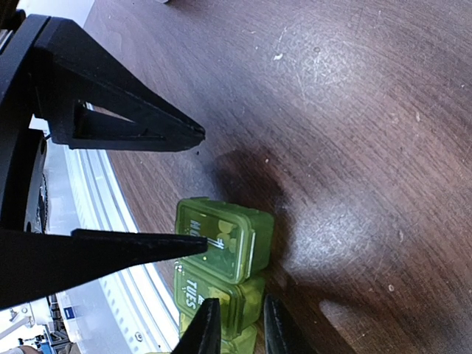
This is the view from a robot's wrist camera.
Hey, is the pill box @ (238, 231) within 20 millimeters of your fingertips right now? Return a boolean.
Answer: false
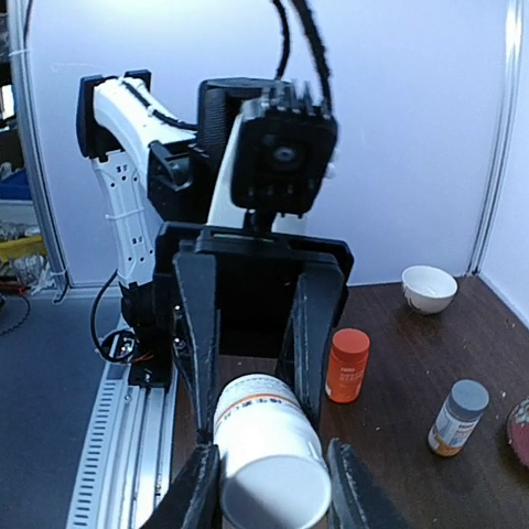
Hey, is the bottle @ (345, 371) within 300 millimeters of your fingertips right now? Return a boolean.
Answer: false
